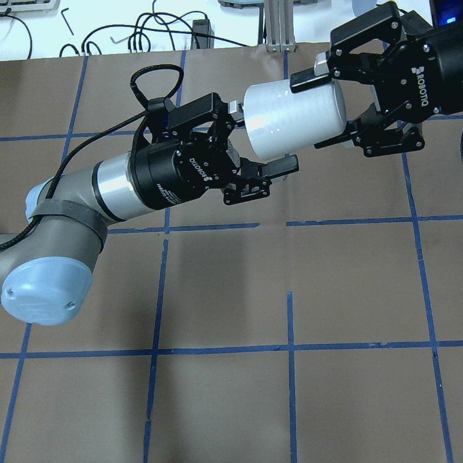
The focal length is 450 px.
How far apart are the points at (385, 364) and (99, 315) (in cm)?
52.1
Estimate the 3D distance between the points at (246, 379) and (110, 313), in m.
0.28
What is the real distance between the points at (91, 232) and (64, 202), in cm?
4.4
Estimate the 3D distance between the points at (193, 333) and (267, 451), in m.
0.23
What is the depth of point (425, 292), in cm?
81.2
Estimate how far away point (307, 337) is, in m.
0.79
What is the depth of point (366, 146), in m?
0.45
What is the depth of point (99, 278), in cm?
86.2
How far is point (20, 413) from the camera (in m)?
0.77
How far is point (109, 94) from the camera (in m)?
1.05
